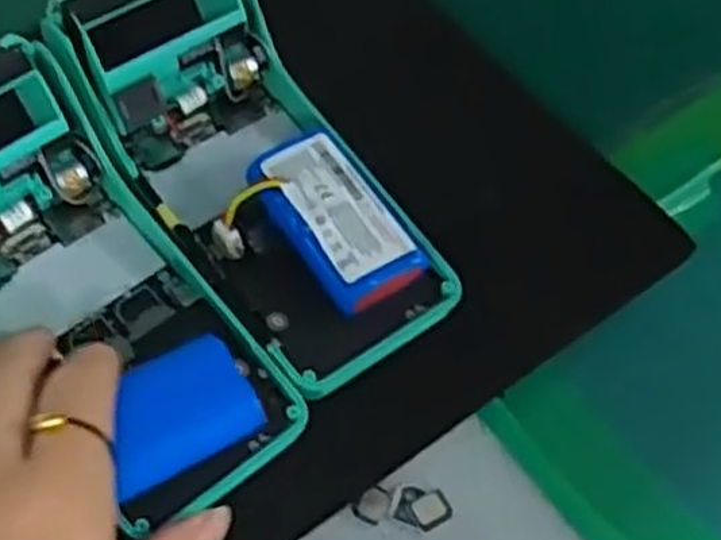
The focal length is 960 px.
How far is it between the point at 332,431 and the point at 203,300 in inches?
2.55

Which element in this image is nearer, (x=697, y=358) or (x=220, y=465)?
(x=220, y=465)

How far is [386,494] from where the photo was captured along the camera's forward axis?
13.54 inches

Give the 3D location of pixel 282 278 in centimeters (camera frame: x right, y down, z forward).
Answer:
(-2.8, 0.3, 34.1)

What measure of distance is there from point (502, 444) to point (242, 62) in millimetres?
175

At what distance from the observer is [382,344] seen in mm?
332

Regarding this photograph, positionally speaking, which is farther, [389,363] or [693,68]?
[693,68]

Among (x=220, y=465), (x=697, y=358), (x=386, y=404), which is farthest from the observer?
(x=697, y=358)

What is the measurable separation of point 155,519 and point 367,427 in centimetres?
7.9

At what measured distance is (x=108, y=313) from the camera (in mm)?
331

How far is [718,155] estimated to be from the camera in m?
0.42

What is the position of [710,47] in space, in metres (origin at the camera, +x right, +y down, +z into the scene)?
(0.258, -0.165, 0.754)

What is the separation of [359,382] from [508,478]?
0.07 m

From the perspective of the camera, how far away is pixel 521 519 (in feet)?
1.13

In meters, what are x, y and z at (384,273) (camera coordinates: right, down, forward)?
(0.007, 0.001, 0.328)

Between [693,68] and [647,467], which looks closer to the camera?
[647,467]

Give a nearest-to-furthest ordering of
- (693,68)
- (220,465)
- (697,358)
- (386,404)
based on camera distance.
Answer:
(220,465)
(386,404)
(697,358)
(693,68)

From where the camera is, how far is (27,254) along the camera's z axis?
1.123 ft

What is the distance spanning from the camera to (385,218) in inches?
13.19

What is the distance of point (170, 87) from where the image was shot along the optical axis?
0.36 m

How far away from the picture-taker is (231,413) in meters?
0.30

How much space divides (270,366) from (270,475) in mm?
36

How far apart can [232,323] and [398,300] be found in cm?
6.0
